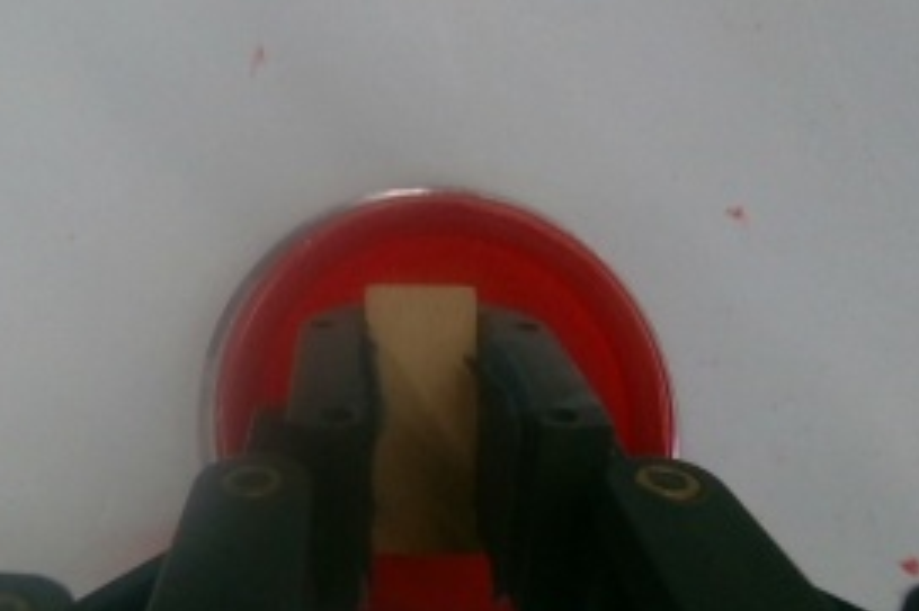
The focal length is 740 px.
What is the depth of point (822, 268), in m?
0.149
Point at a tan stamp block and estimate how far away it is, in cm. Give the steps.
Position in the image: (420, 403)
Edges: (421, 284), (425, 554)
Apparent size = sqrt((425 - 421)**2 + (554 - 284)**2) = 270 px
Physical size ~ 3.5 cm
Distance from the camera = focal length * physical size / apparent size = 740 * 3.5 / 270 = 9.6 cm
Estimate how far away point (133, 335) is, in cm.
13.0
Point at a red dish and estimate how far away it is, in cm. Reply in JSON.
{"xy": [603, 329], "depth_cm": 12.6}
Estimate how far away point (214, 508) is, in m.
0.069
